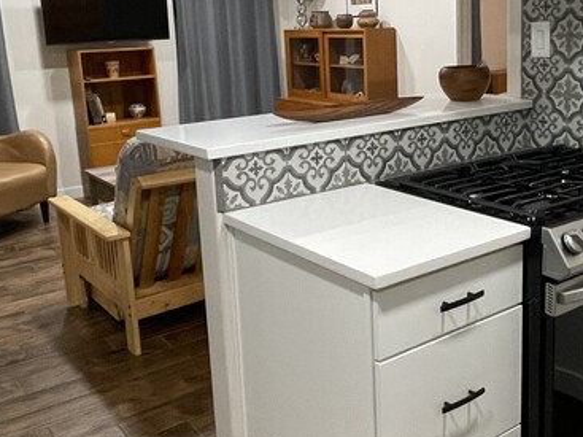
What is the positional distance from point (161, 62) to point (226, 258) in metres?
4.71

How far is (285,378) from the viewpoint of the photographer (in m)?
1.79

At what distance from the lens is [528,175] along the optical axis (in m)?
2.01

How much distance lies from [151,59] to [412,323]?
4.96 metres

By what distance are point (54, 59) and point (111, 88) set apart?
487mm

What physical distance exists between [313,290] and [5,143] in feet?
13.9

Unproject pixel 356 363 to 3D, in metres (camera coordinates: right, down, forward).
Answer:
(0.14, 0.30, 1.50)

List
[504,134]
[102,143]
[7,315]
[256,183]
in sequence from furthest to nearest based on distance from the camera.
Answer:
[102,143] > [7,315] > [504,134] > [256,183]

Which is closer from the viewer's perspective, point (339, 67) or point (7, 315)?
point (7, 315)

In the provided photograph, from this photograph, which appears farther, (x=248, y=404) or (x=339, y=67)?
(x=339, y=67)

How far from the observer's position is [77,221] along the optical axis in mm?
3338

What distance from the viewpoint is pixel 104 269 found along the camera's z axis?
10.8 feet

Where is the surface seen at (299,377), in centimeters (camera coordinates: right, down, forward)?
(3, 37, 173)

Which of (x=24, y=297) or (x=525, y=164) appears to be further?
(x=24, y=297)

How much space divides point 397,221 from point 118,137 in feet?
14.7

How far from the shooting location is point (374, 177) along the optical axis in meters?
2.07

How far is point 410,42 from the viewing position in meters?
5.35

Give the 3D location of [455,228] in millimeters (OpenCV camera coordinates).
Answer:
(383, 22, 1625)

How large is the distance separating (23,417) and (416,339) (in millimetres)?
1831

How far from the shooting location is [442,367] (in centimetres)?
155

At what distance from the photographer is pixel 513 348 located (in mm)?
1655

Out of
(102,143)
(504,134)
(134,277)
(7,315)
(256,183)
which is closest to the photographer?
(256,183)

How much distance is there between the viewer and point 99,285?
339 centimetres
